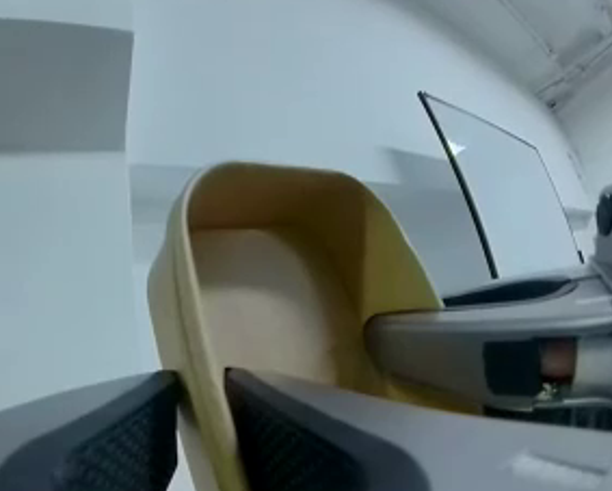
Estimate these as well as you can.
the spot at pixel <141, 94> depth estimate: 0.549 m
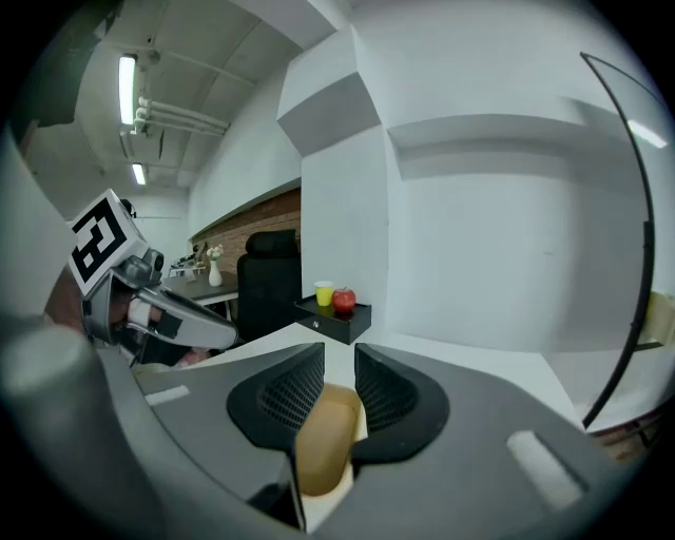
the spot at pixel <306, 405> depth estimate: 0.079 m
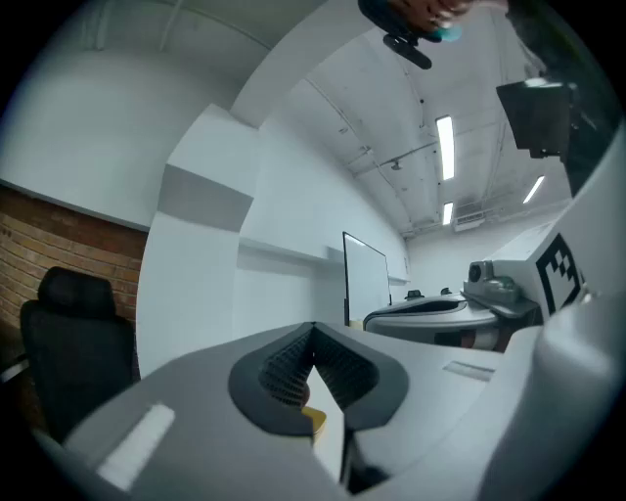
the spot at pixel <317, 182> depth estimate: 1.401 m
